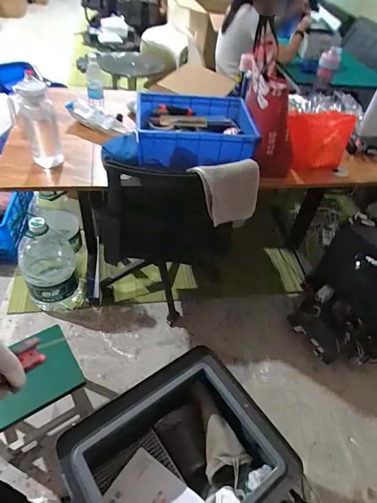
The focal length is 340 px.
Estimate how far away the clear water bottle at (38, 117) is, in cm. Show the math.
Opposite edges: (25, 76), (57, 167)
Real size ~ 29.5 cm
Apparent size = sqrt((57 - 25)**2 + (167 - 76)**2) = 96 px
Depth = focal length * real size / apparent size = 340 * 29.5 / 96 = 104.5 cm
